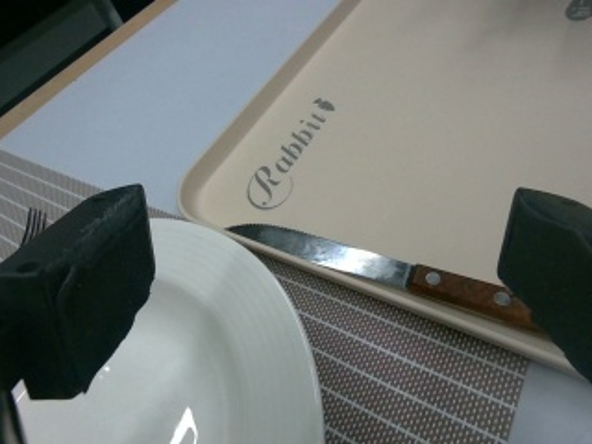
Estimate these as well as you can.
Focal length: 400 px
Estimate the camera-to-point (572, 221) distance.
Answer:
0.076 metres
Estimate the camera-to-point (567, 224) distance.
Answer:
0.075 metres
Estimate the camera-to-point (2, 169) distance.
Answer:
0.347 metres
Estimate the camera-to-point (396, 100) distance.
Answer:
0.269 metres
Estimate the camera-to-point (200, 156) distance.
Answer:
0.264 metres
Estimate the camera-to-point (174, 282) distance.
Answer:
0.187 metres
